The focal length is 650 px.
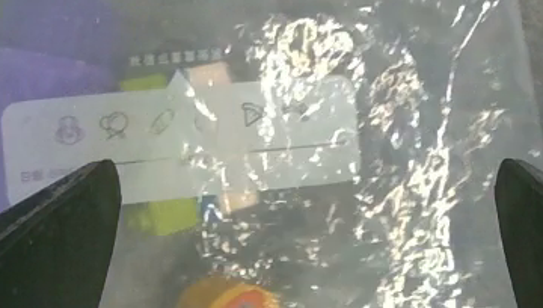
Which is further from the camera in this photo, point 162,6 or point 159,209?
point 162,6

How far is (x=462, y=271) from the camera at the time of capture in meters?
0.391

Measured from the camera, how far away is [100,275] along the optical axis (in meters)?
0.141

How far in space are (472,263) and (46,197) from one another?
1.053ft

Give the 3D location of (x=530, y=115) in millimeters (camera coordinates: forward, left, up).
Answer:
(426, -174, 26)

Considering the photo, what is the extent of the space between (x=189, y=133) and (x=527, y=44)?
263mm

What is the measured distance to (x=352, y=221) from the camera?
352 millimetres

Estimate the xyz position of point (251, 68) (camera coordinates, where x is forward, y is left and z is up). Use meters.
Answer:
(0.324, 0.010, 0.043)

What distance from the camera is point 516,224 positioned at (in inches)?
5.26

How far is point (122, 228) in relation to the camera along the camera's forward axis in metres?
0.292

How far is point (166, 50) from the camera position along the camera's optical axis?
0.302 meters

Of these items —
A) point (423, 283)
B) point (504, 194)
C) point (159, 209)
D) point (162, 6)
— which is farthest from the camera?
point (423, 283)

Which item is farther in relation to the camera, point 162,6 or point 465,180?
point 465,180

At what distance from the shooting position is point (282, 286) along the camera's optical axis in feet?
1.085

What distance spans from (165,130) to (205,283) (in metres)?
0.075

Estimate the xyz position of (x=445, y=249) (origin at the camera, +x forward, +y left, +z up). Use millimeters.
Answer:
(384, -103, -56)

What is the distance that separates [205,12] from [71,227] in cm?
20.6

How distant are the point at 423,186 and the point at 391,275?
0.054m

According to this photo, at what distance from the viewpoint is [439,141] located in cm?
38.5

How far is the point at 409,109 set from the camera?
0.374 m

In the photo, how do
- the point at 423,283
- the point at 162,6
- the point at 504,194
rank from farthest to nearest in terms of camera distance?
1. the point at 423,283
2. the point at 162,6
3. the point at 504,194

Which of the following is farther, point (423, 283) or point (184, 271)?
point (423, 283)

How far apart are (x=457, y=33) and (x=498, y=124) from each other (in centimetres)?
6.5
